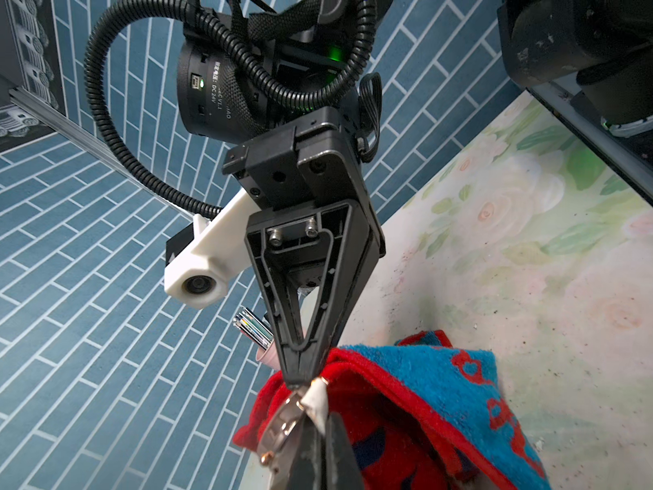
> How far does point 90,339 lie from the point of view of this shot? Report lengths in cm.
54.8 cm.
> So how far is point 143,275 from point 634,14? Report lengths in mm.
The distance is about 846 mm.
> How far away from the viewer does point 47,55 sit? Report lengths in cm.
Depth: 65.8 cm.
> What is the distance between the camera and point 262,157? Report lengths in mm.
Maybe 129 mm.
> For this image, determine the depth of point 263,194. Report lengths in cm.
I'd say 14.7 cm.
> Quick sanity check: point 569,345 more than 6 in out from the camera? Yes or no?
yes
